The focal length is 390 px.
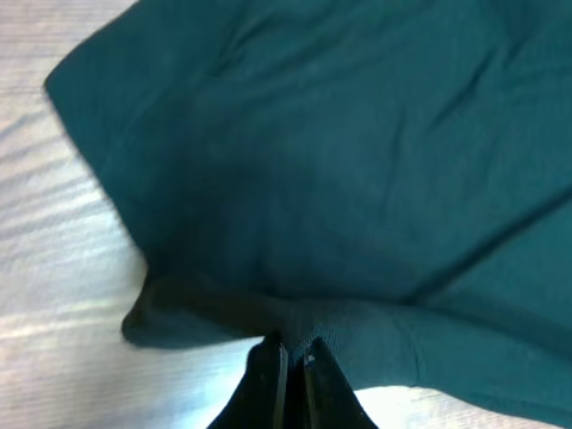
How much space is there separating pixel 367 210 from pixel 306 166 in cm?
5.5

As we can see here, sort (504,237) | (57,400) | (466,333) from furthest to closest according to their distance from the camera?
(504,237), (466,333), (57,400)

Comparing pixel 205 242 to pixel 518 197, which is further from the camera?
pixel 518 197

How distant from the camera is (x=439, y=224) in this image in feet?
0.946

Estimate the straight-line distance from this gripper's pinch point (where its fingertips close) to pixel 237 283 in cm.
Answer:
16.5

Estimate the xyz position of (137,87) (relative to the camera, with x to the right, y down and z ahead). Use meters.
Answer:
(-0.093, -0.080, 0.245)

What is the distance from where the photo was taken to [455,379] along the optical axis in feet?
0.909

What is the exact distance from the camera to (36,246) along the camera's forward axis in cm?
23.9

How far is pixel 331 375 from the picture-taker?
70mm

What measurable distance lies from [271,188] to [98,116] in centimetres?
11.7

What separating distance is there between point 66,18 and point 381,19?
0.698 ft

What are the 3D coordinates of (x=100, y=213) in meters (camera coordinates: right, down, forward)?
(-0.116, 0.000, 0.246)

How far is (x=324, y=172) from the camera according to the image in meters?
0.270

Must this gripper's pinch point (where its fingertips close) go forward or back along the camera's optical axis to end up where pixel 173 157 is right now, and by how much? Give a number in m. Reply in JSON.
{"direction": "forward", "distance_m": 0.151}

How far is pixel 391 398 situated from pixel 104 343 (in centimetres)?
20.1

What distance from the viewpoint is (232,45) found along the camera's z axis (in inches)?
10.23

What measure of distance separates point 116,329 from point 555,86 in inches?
14.97

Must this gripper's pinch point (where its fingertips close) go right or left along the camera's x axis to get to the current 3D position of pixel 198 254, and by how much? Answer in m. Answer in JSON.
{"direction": "left", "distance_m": 0.058}

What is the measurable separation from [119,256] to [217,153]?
9.1 cm

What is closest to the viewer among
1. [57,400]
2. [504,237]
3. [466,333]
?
[57,400]

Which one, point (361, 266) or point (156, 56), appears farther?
point (361, 266)

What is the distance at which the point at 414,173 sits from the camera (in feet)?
0.935

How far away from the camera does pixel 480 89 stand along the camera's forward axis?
297 millimetres

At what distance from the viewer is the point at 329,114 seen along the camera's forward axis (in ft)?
0.896

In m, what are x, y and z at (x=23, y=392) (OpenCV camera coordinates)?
(-0.158, 0.107, 0.235)

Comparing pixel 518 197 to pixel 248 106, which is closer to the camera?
pixel 248 106

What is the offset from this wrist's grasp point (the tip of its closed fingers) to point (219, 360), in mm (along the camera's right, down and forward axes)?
(-46, 63, 162)
